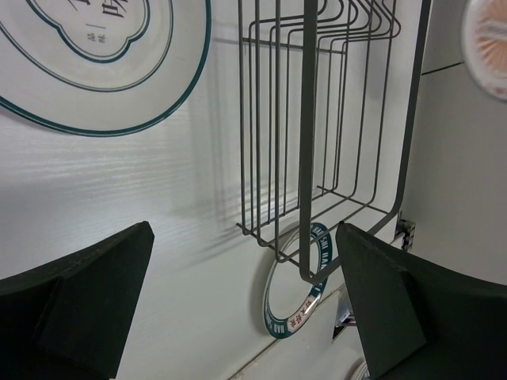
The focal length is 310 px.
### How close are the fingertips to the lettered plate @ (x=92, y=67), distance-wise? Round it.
Estimated at 15 cm.

